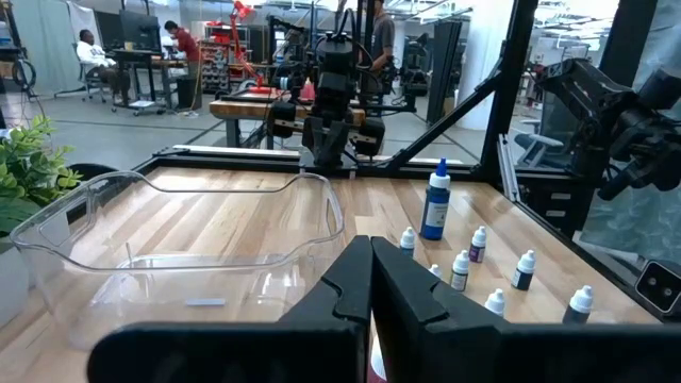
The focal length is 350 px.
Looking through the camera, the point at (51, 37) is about 10.8 ft away.
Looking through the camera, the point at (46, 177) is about 1.1 ft away.
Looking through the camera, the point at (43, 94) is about 10.9 ft away.
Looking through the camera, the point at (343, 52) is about 1.7 ft away.
